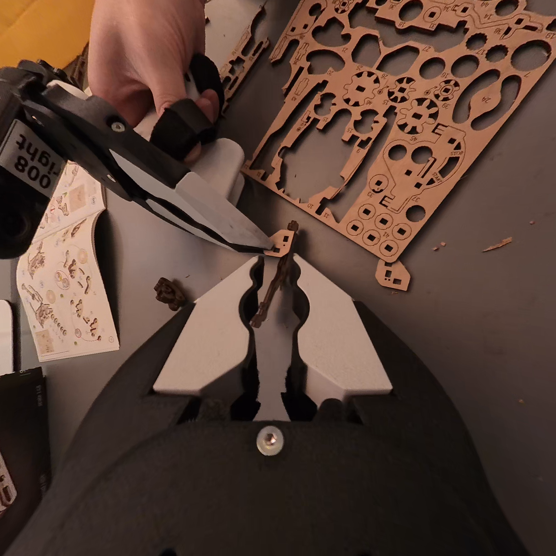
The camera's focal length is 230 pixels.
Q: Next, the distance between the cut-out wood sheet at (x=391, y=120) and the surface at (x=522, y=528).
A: I get 234 millimeters.
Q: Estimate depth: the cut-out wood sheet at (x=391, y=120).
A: The cut-out wood sheet at (x=391, y=120) sits about 150 millimeters away.
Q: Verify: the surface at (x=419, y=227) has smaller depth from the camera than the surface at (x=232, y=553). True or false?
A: False.
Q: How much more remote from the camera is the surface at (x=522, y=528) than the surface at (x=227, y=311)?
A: The surface at (x=522, y=528) is farther by 25 millimeters.
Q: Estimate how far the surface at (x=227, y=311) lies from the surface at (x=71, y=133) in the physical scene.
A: 131 millimeters or so.
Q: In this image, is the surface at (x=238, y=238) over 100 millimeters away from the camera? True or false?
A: True.
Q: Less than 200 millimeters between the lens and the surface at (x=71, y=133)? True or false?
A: True.
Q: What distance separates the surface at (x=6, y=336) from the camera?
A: 304 millimeters.
